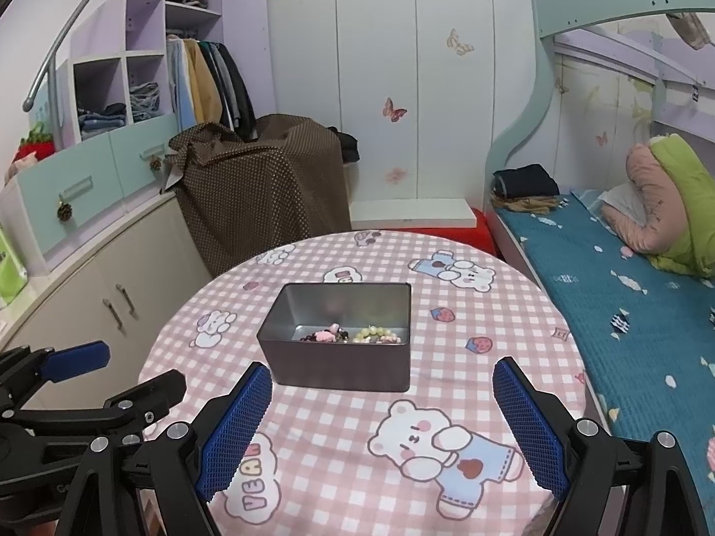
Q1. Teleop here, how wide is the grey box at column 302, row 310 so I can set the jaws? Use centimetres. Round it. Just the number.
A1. 11

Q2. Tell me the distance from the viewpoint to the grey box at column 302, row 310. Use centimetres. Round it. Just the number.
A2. 36

